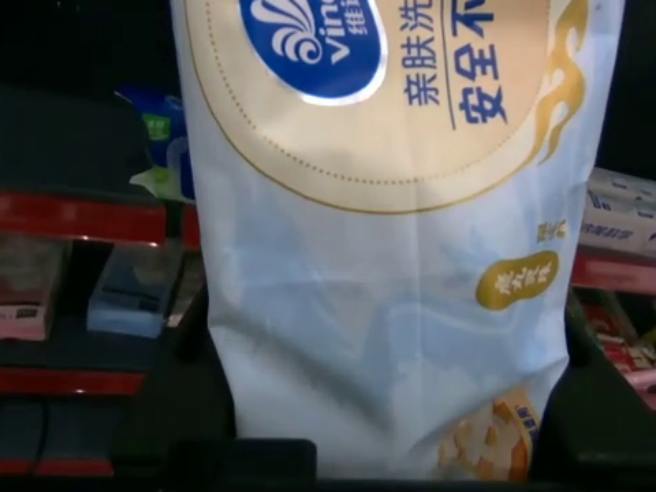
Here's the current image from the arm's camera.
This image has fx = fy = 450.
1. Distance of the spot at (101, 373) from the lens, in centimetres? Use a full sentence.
The spot at (101, 373) appears at a camera distance of 71.0 centimetres.
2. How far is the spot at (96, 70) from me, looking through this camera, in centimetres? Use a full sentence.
From the viewpoint of this photo, the spot at (96, 70) is 50.5 centimetres away.
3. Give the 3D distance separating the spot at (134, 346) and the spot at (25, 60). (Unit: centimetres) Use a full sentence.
As the crow flies, the spot at (134, 346) to the spot at (25, 60) is 43.9 centimetres.
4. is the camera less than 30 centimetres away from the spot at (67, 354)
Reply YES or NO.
NO
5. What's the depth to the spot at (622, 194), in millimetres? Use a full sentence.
The camera is separated from the spot at (622, 194) by 507 millimetres.
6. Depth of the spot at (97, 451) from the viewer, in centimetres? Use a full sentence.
Measured from the camera, the spot at (97, 451) is 96.1 centimetres away.
